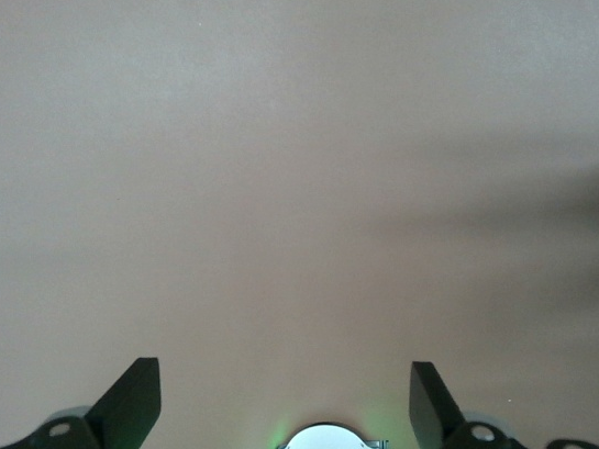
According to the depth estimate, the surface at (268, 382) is 691 millimeters from the camera.
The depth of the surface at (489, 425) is 107 millimeters.
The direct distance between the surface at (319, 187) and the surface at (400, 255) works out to 155 millimeters.
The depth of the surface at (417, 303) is 636 millimeters.
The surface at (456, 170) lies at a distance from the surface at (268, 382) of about 439 millimeters.
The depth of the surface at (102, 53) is 568 millimeters.
